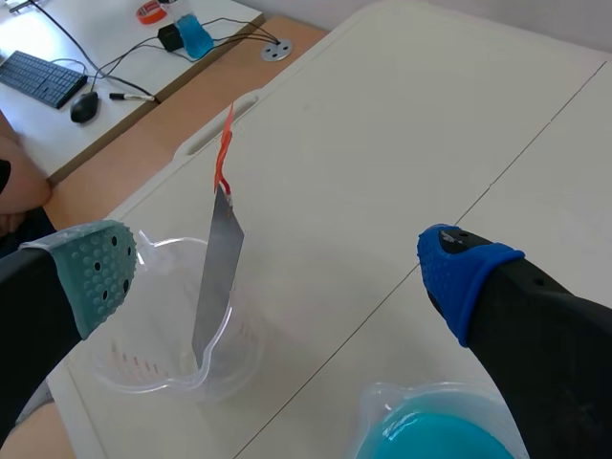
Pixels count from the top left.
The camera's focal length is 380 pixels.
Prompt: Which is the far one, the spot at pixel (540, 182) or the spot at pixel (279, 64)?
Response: The spot at pixel (279, 64)

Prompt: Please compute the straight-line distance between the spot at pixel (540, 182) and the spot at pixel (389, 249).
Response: 12.7 centimetres

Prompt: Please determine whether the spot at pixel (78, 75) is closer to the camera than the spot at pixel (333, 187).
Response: Nope

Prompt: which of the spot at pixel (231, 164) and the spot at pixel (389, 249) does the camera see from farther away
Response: The spot at pixel (231, 164)

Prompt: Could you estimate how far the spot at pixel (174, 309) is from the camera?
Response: 31.2 centimetres

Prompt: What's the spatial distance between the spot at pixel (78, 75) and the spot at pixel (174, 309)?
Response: 93.3 centimetres

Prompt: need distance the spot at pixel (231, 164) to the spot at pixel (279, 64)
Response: 52.2 centimetres

